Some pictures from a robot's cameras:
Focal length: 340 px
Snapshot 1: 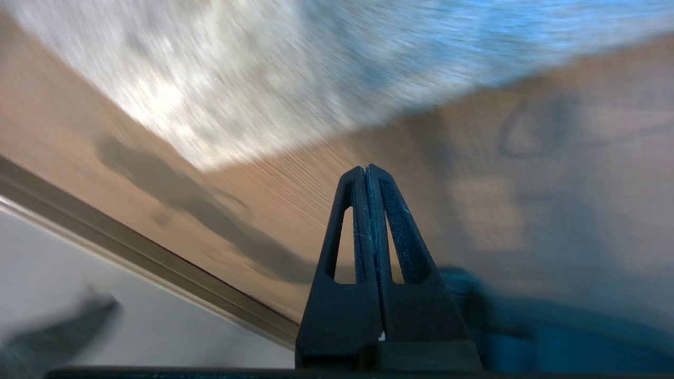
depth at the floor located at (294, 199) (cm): 39.5
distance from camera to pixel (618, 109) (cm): 18.9
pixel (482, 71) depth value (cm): 18.8
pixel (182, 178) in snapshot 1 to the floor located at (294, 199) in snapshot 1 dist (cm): 16.0
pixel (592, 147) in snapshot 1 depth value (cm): 21.5
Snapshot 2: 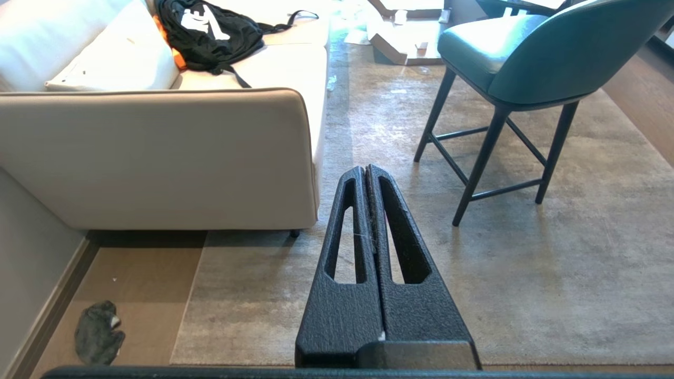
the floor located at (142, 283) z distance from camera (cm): 116.8
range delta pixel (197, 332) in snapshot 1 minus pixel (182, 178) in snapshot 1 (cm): 35.5
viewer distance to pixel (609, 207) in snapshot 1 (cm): 25.2
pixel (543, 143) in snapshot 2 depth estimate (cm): 158.6
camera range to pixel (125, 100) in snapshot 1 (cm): 31.8
